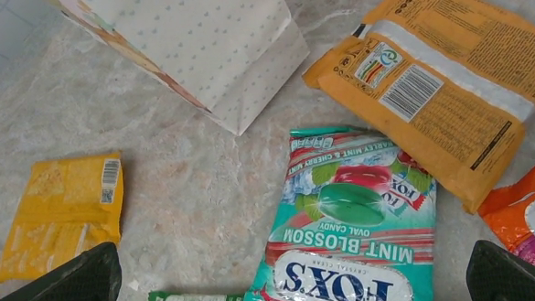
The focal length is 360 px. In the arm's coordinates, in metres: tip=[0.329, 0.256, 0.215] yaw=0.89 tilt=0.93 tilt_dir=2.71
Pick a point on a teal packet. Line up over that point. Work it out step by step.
Teal packet: pixel (352, 231)
Where the gripper would land: (372, 282)
Error right in the image ≈ -0.011 m
Error up in the image ≈ 0.035 m
Image right, in the arm's axes = (cos(yaw), sin(yaw)) = (cos(0.89), sin(0.89)) = (0.629, 0.777)
Image up, in the arm's axes = (-sin(yaw), cos(yaw)) = (-0.777, 0.629)
Move = error right × image right + error up × image up = -0.011 × (0.629, 0.777) + 0.035 × (-0.777, 0.629) = (-0.034, 0.013) m
Target = tip + move = (0.329, 0.256) + (-0.034, 0.013) = (0.295, 0.269) m
Distance to move = √((-0.034)² + 0.013²) = 0.036 m
Lined up before moving (within 0.02 m)? 0.036 ≥ 0.02, so no
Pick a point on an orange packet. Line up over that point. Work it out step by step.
Orange packet: pixel (448, 75)
Where the gripper would land: (372, 282)
Error right in the image ≈ 0.074 m
Error up in the image ≈ 0.149 m
Image right, in the arm's axes = (cos(yaw), sin(yaw)) = (cos(0.89), sin(0.89)) = (0.629, 0.777)
Image up, in the arm's axes = (-sin(yaw), cos(yaw)) = (-0.777, 0.629)
Move = error right × image right + error up × image up = 0.074 × (0.629, 0.777) + 0.149 × (-0.777, 0.629) = (-0.069, 0.151) m
Target = tip + move = (0.329, 0.256) + (-0.069, 0.151) = (0.260, 0.407) m
Distance to move = √((-0.069)² + 0.151²) = 0.166 m
Lined up before moving (within 0.02 m)? 0.166 ≥ 0.02, so no
